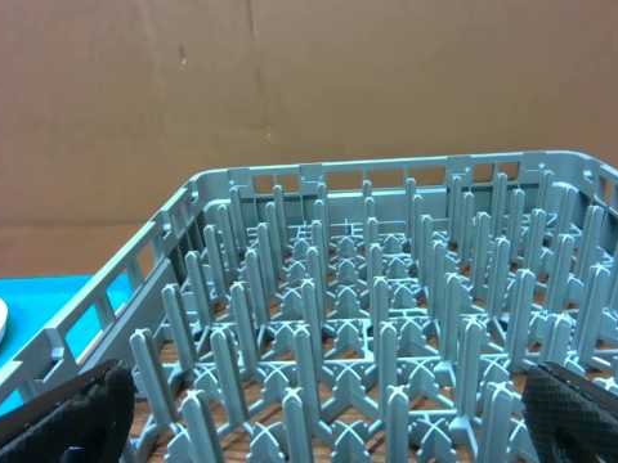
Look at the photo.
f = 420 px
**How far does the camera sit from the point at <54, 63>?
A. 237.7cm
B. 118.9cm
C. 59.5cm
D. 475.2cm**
C

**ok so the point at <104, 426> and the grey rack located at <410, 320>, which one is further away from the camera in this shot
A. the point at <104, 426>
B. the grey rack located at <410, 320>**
B

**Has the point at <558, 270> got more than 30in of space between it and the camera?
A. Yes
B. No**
B

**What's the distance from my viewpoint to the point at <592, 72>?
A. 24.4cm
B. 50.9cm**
B

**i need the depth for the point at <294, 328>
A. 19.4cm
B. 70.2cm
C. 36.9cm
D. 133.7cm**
C

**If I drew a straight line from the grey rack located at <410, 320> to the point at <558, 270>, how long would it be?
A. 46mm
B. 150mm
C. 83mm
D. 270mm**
B

